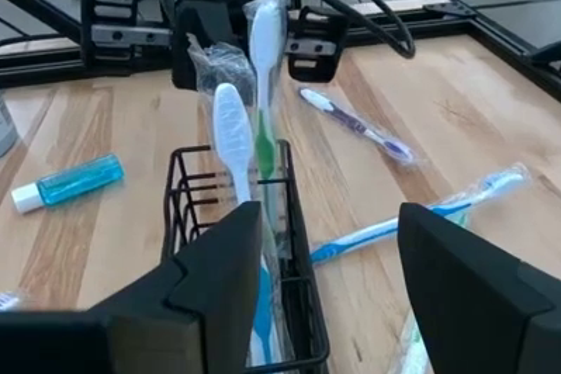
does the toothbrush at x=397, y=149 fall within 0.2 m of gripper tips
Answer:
Nope
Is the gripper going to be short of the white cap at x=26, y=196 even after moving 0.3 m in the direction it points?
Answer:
Nope
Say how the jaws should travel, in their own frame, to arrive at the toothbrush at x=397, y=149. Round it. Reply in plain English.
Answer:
Move 0.09 m right, 0.11 m down and 0.31 m forward.
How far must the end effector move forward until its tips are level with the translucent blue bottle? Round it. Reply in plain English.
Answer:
0.27 m forward.
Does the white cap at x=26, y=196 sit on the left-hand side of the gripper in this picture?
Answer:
Yep
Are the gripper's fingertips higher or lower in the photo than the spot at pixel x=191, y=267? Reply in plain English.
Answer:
The gripper's fingertips are higher in the photo.
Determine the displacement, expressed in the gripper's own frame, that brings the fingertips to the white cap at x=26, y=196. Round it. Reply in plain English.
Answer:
The fingertips will meet the white cap at x=26, y=196 after a gripper-frame move of 0.23 m left, 0.12 m down and 0.25 m forward.
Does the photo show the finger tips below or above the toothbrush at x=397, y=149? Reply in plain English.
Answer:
The finger tips appear below the toothbrush at x=397, y=149 in the photo.
